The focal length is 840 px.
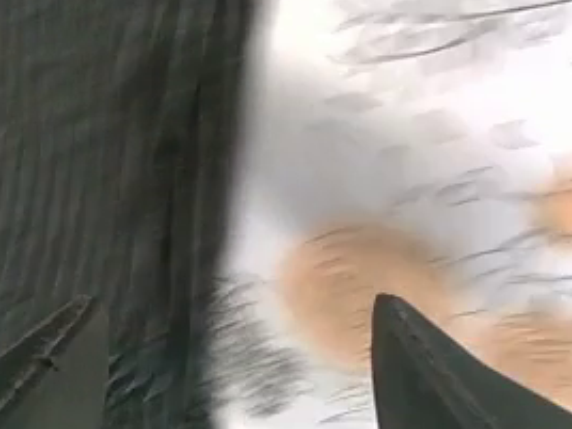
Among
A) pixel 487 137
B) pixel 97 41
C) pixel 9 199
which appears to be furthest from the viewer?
pixel 9 199

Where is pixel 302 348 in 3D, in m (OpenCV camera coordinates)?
(0.004, 0.033, 0.209)

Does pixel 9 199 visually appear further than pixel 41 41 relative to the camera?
Yes

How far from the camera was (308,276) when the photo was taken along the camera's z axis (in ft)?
0.655

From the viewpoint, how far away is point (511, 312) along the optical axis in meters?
0.185

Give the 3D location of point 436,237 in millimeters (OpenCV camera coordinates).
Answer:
(33, 5, 185)

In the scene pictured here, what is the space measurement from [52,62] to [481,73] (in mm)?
102

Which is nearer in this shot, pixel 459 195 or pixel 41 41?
pixel 459 195

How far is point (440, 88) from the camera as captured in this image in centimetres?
17.2

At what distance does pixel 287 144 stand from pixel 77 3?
0.059 m

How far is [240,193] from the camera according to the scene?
0.198 m

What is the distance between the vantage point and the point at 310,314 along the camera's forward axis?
20.4 centimetres

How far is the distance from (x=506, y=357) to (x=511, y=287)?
0.69 inches

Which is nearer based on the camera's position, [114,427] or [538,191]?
[538,191]

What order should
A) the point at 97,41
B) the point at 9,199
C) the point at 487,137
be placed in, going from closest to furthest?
the point at 487,137 < the point at 97,41 < the point at 9,199

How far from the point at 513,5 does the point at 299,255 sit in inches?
2.90

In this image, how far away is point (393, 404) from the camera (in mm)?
134

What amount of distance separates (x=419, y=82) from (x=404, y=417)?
76mm

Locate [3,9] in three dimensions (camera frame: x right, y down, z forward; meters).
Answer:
(-0.069, -0.050, 0.201)

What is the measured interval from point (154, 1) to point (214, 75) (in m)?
0.021

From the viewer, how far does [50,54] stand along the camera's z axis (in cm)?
20.1

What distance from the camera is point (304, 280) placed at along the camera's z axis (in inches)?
7.90

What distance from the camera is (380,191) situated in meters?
0.185
